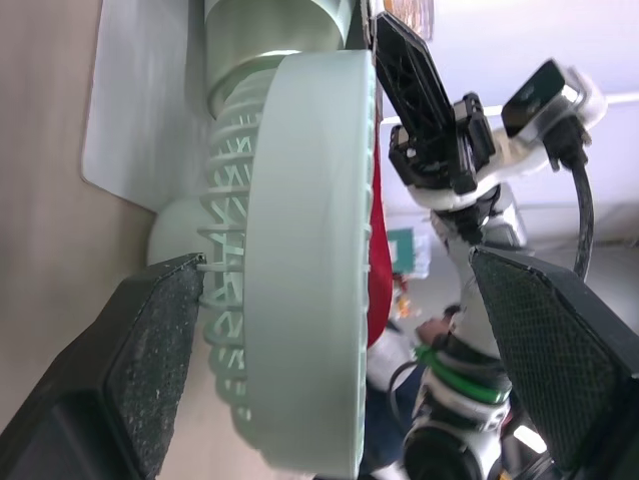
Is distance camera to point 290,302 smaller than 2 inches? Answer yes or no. no
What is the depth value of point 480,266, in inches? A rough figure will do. Point 480,266 lies at roughly 4 inches from the camera.
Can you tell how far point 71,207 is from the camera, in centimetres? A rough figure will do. From the lens, point 71,207 is about 11 centimetres away.
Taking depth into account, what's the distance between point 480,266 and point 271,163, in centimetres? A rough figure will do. Point 480,266 and point 271,163 sit about 6 centimetres from each other.
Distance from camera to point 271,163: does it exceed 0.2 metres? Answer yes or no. no
